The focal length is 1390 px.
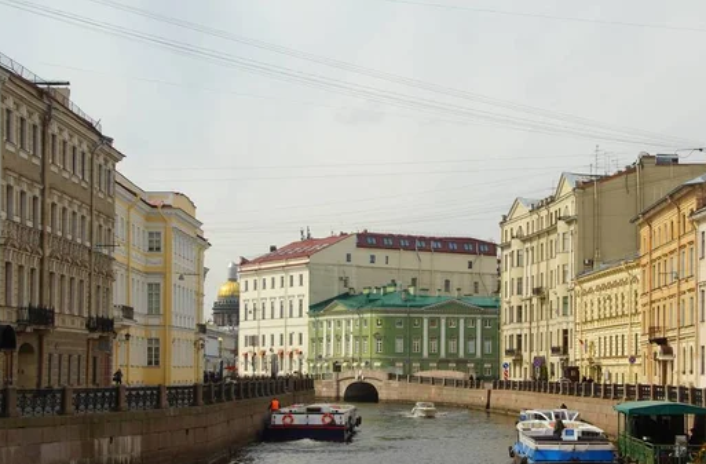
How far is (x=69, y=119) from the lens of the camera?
5645 cm

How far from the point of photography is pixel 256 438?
63.7m

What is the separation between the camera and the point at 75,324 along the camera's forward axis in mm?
58134

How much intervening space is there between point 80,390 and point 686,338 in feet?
130

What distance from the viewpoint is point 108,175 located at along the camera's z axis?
6623 centimetres

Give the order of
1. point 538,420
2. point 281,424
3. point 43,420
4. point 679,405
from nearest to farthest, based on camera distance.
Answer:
point 43,420
point 679,405
point 538,420
point 281,424

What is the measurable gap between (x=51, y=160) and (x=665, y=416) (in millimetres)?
25514

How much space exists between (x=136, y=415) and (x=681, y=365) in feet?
124

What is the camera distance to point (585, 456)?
44.4 m

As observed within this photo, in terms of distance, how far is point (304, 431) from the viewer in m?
63.8

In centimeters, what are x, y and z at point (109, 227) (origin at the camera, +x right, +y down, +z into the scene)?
(-1166, -20, 6640)

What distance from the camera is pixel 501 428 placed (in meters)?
78.1

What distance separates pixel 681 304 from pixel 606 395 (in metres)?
6.36

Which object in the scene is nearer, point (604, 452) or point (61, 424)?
point (61, 424)

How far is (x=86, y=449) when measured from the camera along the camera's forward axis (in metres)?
37.2

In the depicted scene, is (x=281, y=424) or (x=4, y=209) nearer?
(x=4, y=209)

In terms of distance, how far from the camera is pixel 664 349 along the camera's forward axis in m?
73.9

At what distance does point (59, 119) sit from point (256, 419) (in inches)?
695

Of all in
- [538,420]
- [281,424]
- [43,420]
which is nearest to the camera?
[43,420]

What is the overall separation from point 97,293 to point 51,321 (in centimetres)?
1033

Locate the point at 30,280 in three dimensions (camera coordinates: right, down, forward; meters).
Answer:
(-11.96, 1.79, 51.55)

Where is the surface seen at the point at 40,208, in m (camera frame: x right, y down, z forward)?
(-11.81, -0.88, 52.50)

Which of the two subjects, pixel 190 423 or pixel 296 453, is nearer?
pixel 190 423
